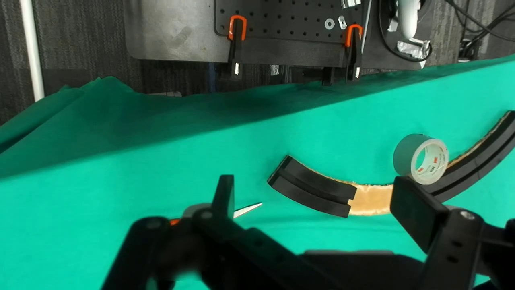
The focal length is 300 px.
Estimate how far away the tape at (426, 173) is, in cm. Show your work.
Actual size ~ 11.3 cm
Opposite edges: (395, 150), (446, 167)
Size in the image = sqrt((446 - 395)**2 + (167 - 150)**2) = 54 px
Depth = focal length * actual size / size in the image = 300 * 11.3 / 54 = 62.8 cm
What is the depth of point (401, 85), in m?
0.60
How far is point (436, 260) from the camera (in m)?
0.08
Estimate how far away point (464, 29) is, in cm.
158.7
